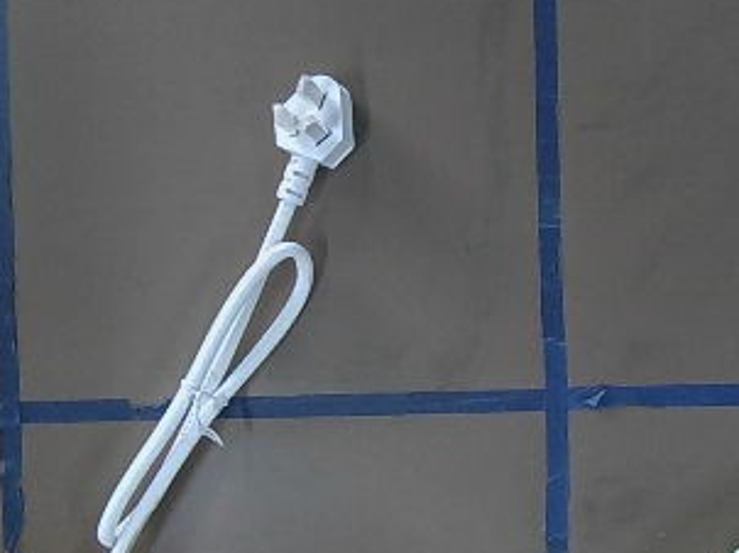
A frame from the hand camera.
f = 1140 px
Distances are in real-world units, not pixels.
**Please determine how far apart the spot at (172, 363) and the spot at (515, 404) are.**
approximately 155 millimetres

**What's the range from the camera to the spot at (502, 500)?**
approximately 500 millimetres

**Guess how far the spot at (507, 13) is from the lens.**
approximately 506 millimetres

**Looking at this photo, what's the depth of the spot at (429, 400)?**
approximately 506 millimetres

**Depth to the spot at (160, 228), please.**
approximately 526 millimetres

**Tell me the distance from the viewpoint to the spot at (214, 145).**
approximately 524 millimetres

